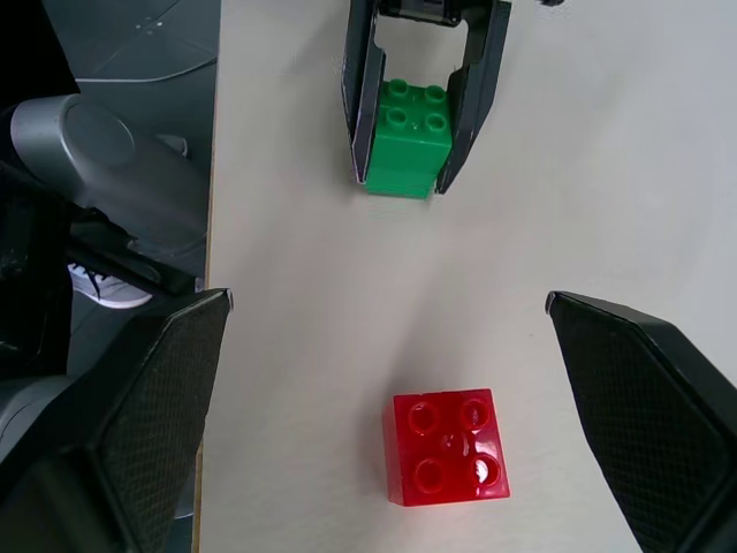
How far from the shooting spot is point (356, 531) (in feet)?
0.48

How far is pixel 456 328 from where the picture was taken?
17.7cm

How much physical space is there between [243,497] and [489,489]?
3.07 inches

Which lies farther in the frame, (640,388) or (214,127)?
(214,127)

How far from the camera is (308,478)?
15.1 centimetres

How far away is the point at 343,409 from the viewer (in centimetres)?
16.1

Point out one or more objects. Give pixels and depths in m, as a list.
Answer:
- red cube [448,447]: 0.130 m

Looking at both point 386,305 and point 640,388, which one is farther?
point 386,305

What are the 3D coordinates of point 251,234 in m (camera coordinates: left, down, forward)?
(0.046, -0.017, 0.190)

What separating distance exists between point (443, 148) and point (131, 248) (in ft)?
1.17

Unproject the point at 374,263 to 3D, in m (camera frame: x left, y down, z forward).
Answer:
(-0.005, -0.005, 0.188)

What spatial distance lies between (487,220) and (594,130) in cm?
8.4

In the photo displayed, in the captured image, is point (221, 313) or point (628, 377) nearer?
point (628, 377)

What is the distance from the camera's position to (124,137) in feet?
1.19

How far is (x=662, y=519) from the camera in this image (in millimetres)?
64

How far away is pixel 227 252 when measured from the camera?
18.5 cm

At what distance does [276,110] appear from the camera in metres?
0.22

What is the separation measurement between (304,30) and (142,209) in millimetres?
213
